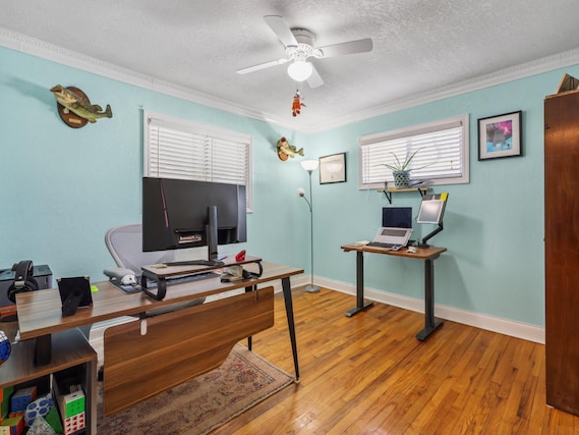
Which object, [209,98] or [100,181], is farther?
[209,98]

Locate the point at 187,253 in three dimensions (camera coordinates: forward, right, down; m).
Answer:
(3.12, -1.10, 0.39)

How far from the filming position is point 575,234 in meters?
1.56

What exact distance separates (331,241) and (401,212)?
126 cm

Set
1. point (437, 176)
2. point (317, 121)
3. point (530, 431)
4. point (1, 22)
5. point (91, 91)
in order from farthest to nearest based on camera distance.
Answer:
point (317, 121)
point (437, 176)
point (91, 91)
point (1, 22)
point (530, 431)

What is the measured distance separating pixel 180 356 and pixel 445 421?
1483mm

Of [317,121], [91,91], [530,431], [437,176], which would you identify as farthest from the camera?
[317,121]

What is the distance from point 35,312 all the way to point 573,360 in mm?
2710

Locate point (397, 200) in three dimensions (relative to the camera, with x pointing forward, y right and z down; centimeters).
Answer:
(333, 129, -20)

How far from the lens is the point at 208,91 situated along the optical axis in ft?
10.3

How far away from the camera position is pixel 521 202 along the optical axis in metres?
2.50

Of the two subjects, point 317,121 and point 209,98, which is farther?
point 317,121

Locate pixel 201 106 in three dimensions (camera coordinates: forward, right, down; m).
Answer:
(3.24, -0.99, -1.26)

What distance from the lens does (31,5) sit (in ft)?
6.06

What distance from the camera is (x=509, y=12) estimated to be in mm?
1803

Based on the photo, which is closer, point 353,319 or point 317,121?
point 353,319

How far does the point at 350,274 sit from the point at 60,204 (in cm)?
321

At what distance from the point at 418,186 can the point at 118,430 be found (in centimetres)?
312

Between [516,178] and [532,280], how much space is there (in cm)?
92

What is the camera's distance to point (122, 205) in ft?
8.88

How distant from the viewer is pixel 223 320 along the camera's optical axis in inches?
63.0

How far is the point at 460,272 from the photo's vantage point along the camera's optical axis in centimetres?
285

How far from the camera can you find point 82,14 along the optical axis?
1.92 metres
